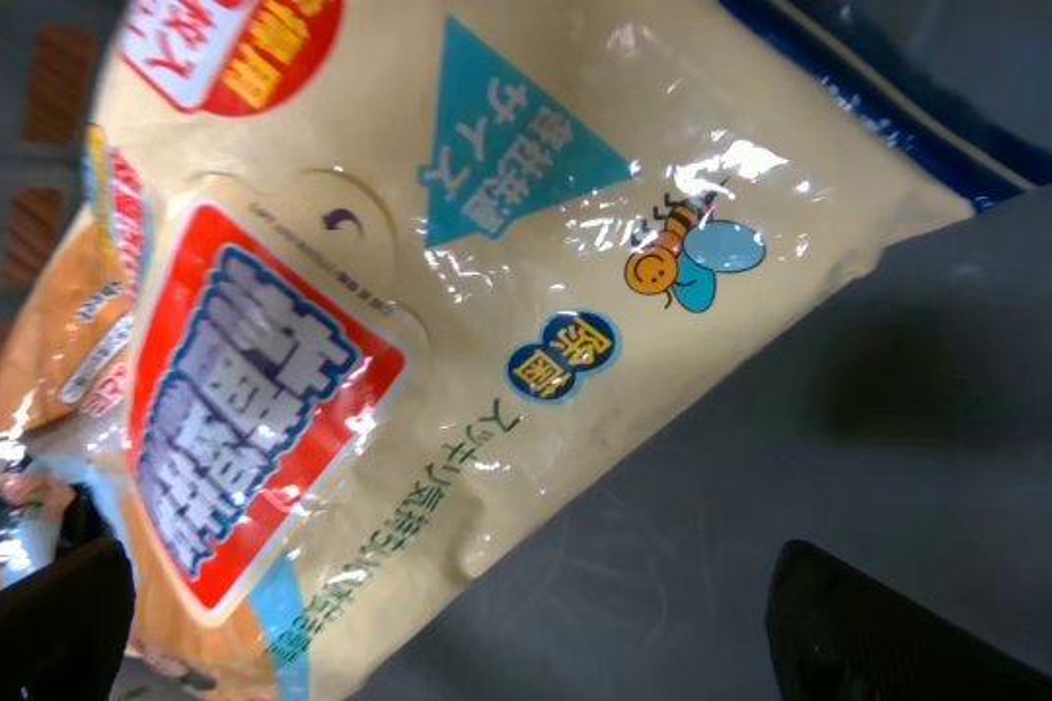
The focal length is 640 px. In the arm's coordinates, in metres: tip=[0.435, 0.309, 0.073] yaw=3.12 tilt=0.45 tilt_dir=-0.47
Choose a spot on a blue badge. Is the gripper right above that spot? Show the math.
Blue badge: pixel (523, 158)
Spot straight below the gripper: (497, 492)
Error right in the image ≈ 0.007 m
Error up in the image ≈ 0.060 m
Image right, in the arm's axes = (cos(yaw), sin(yaw)) = (cos(3.12), sin(3.12)) = (-1.000, 0.022)
Image up, in the arm's axes = (-sin(yaw), cos(yaw)) = (-0.022, -1.000)
Move = error right * image right + error up * image up = 0.007 * (-1.000, 0.022) + 0.060 * (-0.022, -1.000) = (-0.008, -0.060) m
Goal = tip + move = (0.435, 0.309) + (-0.008, -0.060) = (0.427, 0.249) m
Distance to move = sqrt((-0.008)^2 + (-0.060)^2) = 0.061 m
Lined up (within 0.02 m)? 0.061 >= 0.02, so no
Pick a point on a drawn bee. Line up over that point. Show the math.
Drawn bee: pixel (700, 246)
Spot straight below the gripper: (497, 492)
Error right in the image ≈ 0.031 m
Error up in the image ≈ 0.049 m
Image right, in the arm's axes = (cos(yaw), sin(yaw)) = (cos(3.12), sin(3.12)) = (-1.000, 0.022)
Image up, in the arm's axes = (-sin(yaw), cos(yaw)) = (-0.022, -1.000)
Move = error right * image right + error up * image up = 0.031 * (-1.000, 0.022) + 0.049 * (-0.022, -1.000) = (-0.032, -0.048) m
Goal = tip + move = (0.435, 0.309) + (-0.032, -0.048) = (0.403, 0.261) m
Distance to move = sqrt((-0.032)^2 + (-0.048)^2) = 0.058 m
Lined up before the move (within 0.02 m)? 0.058 >= 0.02, so no
